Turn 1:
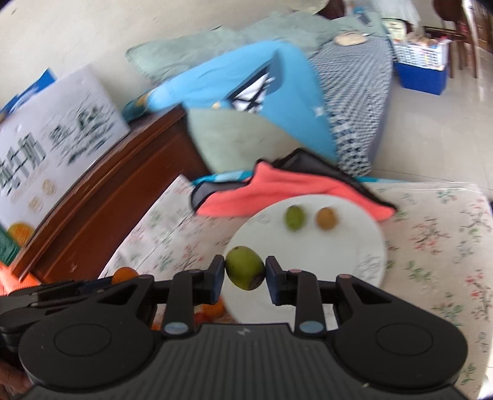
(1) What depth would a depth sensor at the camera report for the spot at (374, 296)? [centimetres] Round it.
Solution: Around 7 centimeters.
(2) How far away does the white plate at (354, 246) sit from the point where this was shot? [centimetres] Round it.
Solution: Around 24 centimeters.
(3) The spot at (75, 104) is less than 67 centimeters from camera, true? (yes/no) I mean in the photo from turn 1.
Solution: Yes.
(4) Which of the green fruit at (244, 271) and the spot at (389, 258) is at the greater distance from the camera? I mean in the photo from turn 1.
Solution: The spot at (389, 258).
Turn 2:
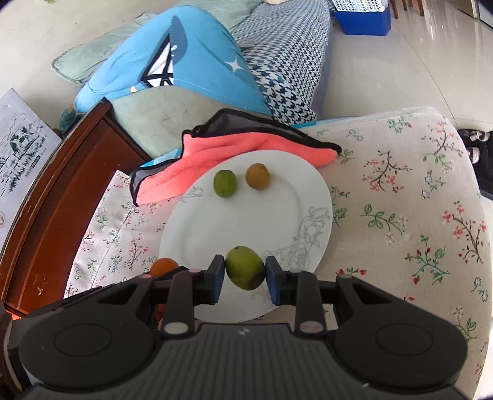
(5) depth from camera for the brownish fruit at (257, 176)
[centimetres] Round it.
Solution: Around 25 centimeters.
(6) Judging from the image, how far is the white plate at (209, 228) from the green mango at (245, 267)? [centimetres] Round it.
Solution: Around 14 centimeters.
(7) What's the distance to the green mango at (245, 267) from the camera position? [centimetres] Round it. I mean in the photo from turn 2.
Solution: Around 13 centimeters.
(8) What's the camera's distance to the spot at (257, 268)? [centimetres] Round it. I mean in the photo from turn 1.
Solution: Around 13 centimeters.
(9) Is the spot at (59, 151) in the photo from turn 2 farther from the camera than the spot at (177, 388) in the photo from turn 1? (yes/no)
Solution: Yes.
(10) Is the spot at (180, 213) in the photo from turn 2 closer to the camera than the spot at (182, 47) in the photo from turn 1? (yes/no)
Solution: Yes.
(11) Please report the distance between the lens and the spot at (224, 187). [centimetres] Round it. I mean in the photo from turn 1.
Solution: Around 41 centimeters.
